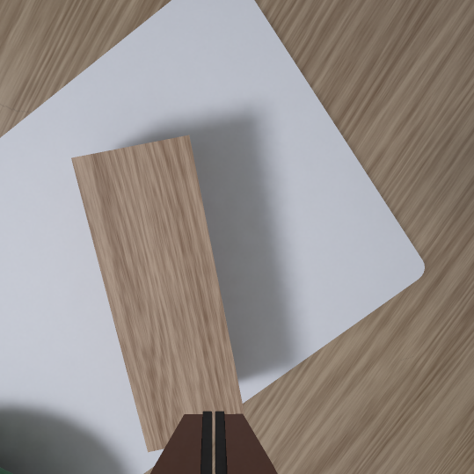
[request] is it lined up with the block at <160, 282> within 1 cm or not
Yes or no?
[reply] no
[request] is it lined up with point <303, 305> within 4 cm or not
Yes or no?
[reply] no
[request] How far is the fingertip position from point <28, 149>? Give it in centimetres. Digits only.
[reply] 19.2
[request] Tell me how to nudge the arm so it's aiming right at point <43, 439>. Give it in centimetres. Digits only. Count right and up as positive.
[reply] -11.2, -11.3
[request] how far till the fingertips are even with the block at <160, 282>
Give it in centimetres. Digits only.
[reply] 10.0
